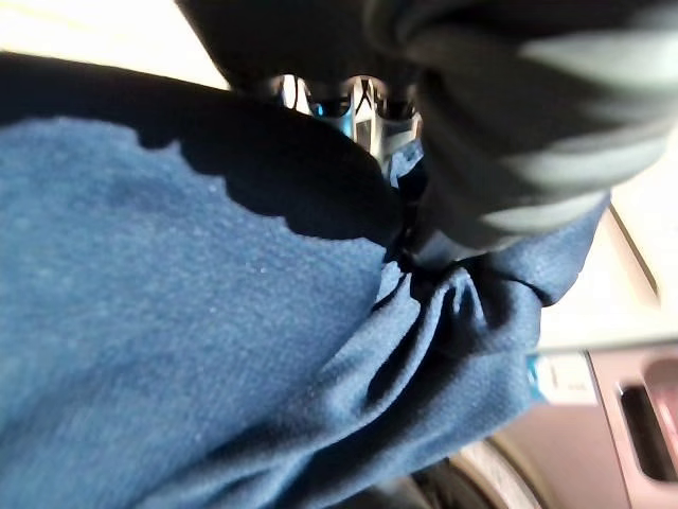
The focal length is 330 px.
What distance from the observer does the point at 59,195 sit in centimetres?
9.3

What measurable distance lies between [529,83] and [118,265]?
104 mm

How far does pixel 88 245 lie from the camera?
93 millimetres

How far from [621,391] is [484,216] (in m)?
0.408

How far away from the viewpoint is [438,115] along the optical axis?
2.44 inches

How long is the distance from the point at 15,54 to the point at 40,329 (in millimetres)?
76

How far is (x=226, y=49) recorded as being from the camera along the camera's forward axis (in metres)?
0.073

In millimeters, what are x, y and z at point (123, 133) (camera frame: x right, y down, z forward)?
(-65, -41, 96)

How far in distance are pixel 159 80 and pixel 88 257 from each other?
56mm

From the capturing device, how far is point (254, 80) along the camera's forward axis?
85 mm

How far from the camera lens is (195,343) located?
92mm

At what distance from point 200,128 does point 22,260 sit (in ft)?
0.196

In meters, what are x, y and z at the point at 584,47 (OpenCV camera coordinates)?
(0.030, -0.029, 0.042)

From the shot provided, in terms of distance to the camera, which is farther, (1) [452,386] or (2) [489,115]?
(1) [452,386]

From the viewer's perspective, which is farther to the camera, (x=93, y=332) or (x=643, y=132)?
(x=93, y=332)

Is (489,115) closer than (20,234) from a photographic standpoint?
Yes

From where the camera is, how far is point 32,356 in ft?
0.275

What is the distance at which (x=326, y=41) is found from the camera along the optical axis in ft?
0.224

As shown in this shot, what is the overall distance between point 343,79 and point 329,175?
1.04 inches

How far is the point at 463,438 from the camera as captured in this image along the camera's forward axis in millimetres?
97

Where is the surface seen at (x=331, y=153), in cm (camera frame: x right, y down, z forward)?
(-0.5, -3.8, 10.5)
